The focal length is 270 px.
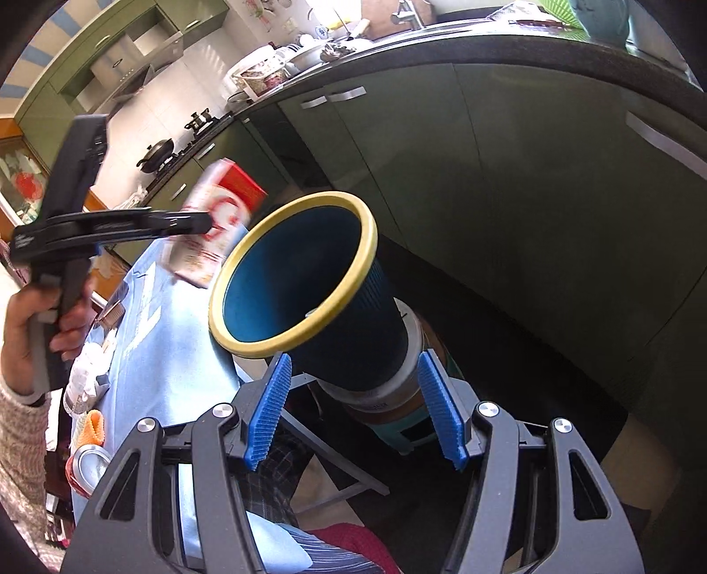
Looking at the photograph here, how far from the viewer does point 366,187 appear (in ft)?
2.81

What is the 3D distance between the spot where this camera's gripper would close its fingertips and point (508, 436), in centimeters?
8.2

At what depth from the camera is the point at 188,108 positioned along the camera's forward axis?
1525 millimetres

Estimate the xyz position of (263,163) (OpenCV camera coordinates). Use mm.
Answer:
(-612, -889, 1681)

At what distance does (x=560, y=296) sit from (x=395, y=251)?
0.69 meters

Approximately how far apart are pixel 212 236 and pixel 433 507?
780 mm

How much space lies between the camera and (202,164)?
1462mm

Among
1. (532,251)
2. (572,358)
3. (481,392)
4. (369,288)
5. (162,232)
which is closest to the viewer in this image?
(162,232)

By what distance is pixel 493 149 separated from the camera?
328mm

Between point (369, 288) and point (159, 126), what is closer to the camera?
point (369, 288)

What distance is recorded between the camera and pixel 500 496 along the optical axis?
4.1 cm

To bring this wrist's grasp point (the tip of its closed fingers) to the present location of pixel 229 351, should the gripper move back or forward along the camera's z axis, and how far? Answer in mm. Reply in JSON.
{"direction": "forward", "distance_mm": 125}

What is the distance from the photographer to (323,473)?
72.2cm

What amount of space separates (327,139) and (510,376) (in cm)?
89.6

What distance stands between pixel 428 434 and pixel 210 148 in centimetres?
190.1

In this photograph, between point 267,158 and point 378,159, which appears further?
point 267,158

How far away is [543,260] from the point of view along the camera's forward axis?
1.336 feet

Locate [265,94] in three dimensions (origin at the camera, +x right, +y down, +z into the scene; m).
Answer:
(-0.373, -0.860, 0.916)

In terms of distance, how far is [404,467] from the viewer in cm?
63.8

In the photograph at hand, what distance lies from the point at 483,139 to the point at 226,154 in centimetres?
171.3

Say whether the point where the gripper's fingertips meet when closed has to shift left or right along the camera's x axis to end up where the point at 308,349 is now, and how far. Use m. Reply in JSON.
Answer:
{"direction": "left", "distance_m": 0.045}

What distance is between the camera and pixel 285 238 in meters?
0.39

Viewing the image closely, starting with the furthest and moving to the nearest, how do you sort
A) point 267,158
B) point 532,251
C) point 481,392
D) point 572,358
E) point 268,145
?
point 267,158 → point 268,145 → point 481,392 → point 572,358 → point 532,251

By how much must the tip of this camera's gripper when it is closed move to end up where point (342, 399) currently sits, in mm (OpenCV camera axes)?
(-17, 151, 313)

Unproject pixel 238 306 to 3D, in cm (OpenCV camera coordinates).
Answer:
(-15.2, 2.1, 34.6)

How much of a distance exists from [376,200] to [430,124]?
0.49m

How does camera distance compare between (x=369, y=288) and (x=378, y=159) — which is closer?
(x=369, y=288)
